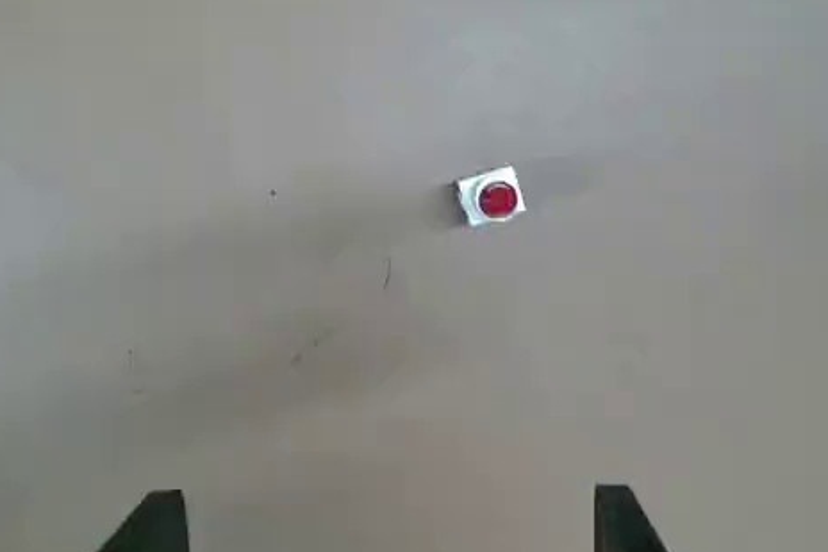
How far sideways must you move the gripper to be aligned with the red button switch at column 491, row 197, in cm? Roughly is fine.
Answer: 4 cm to the right.
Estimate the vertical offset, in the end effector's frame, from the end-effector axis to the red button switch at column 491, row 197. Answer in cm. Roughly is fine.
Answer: 5 cm up.
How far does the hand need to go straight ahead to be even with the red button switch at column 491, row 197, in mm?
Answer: Approx. 291 mm.
